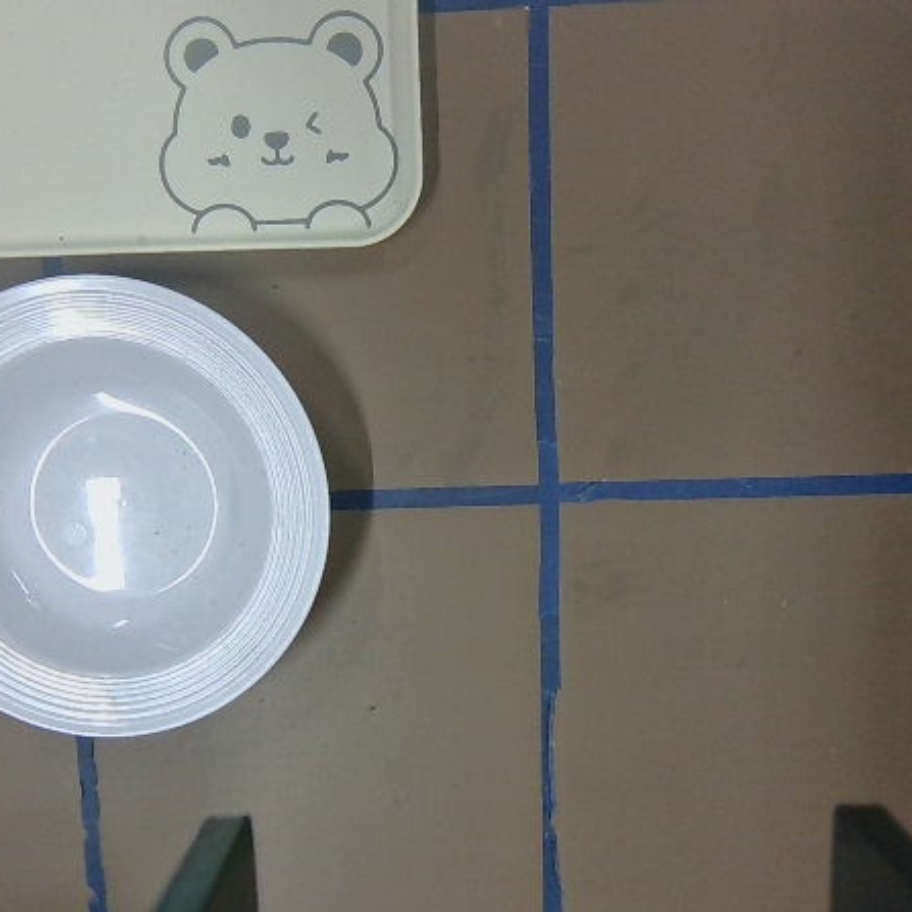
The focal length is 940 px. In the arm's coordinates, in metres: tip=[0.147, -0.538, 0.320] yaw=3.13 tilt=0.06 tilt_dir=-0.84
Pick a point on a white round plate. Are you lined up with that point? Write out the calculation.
White round plate: pixel (98, 484)
Going straight down, the gripper lands at: (517, 570)
Error right in the picture ≈ -0.211 m
Error up in the picture ≈ 0.048 m
Picture right, in the arm's axes = (cos(yaw), sin(yaw)) = (cos(3.13), sin(3.13)) = (-1.000, 0.012)
Picture up, in the arm's axes = (-sin(yaw), cos(yaw)) = (-0.012, -1.000)
Move = error right · picture right + error up · picture up = -0.211 · (-1.000, 0.012) + 0.048 · (-0.012, -1.000) = (0.210, -0.051) m
Target = tip + move = (0.147, -0.538) + (0.210, -0.051) = (0.357, -0.589) m
Distance to move = √(0.210² + (-0.051)²) = 0.216 m
Lined up (within 0.02 m)? 0.216 ≥ 0.02, so no
